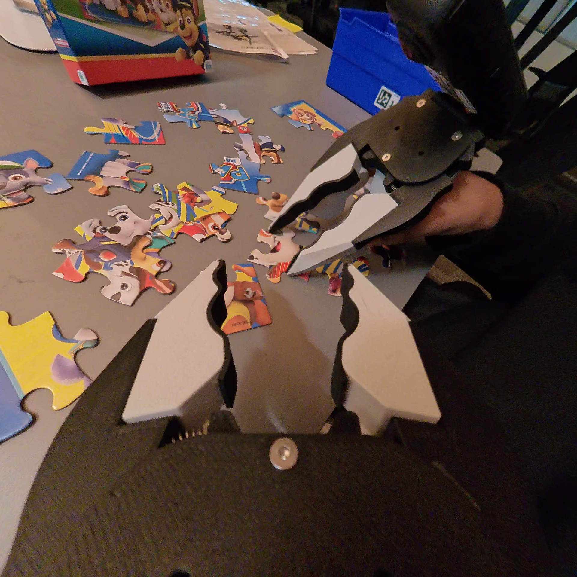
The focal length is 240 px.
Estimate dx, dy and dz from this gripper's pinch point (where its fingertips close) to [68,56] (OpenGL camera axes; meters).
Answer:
(-0.233, 0.232, -0.104)

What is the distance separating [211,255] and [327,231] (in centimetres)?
10.1

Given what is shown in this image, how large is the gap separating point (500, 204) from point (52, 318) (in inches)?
14.67

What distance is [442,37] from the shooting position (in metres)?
0.10

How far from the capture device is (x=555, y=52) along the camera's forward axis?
155.79 inches

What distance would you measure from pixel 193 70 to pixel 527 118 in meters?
2.22

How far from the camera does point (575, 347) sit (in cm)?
19.1

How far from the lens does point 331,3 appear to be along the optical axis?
2.33m

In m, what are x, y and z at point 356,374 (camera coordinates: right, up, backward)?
(0.020, -0.025, -0.071)

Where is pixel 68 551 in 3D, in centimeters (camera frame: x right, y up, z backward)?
(-3.5, -4.2, -3.9)

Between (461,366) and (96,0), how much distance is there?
50.2cm

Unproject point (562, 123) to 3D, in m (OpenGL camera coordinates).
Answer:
(2.001, 1.204, -1.769)

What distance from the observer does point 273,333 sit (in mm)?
188

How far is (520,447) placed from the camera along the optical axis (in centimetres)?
16.0

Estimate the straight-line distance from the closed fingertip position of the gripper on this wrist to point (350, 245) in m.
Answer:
0.06

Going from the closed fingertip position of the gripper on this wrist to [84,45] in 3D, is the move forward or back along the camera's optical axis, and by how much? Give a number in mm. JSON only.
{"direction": "forward", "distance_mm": 100}

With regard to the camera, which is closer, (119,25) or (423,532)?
(423,532)

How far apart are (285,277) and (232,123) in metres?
0.25

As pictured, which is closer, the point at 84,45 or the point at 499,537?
the point at 499,537

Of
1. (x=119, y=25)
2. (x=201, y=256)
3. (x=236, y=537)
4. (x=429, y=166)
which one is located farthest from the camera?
(x=119, y=25)

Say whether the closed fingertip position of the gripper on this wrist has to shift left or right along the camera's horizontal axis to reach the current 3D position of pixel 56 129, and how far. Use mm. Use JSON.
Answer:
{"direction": "left", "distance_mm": 229}

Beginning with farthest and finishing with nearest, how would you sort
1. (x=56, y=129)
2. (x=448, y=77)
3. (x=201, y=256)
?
(x=56, y=129), (x=201, y=256), (x=448, y=77)

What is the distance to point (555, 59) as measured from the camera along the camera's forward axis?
3964 mm

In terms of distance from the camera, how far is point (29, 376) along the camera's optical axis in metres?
0.14

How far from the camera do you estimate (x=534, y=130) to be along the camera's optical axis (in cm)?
175.4

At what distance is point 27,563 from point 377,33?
605 mm

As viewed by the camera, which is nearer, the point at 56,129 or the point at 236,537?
the point at 236,537
